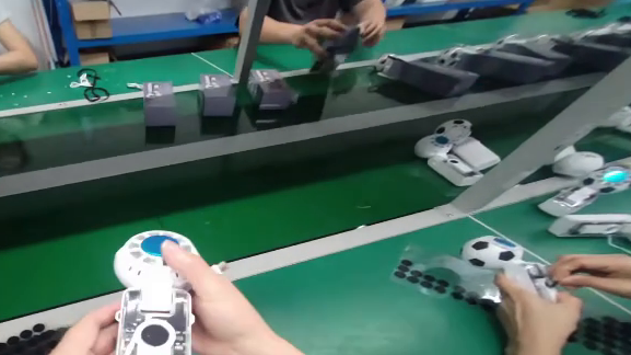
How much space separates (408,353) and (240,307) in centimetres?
37.9

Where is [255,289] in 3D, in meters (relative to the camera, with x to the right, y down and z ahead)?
(-0.074, 0.218, 0.511)

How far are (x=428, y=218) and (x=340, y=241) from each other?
0.191 m

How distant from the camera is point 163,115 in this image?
89.8 cm

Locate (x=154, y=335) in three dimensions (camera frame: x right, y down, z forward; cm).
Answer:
(-8.0, 11.5, 16.0)

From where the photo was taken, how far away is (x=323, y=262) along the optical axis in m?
0.606

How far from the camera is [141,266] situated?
0.196 metres

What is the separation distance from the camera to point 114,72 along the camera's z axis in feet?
3.734

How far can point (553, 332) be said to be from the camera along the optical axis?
518mm

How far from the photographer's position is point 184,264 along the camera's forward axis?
0.201 m

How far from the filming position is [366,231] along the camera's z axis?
717 mm

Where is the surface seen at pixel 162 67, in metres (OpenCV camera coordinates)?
(-0.500, -0.505, 1.238)

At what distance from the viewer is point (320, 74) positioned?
5.380 ft

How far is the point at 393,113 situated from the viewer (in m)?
1.227
